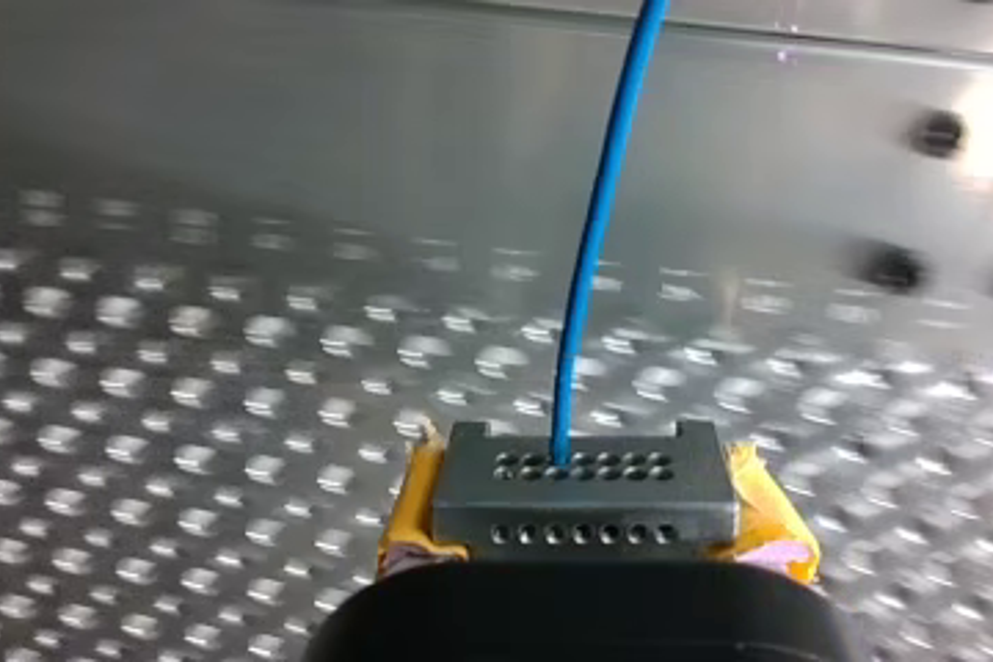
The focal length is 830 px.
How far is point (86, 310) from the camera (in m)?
0.215
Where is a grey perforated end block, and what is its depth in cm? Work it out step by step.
Position in the image: (641, 497)
Opposite edges: (437, 490), (732, 490)
Span in the image = 732 - 437 = 295 px
Physical span ≈ 4.0 cm
Distance = focal length · physical span / span in the image = 830 · 4.0 / 295 = 11.3 cm
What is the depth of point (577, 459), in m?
0.118
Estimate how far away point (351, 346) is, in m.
0.210
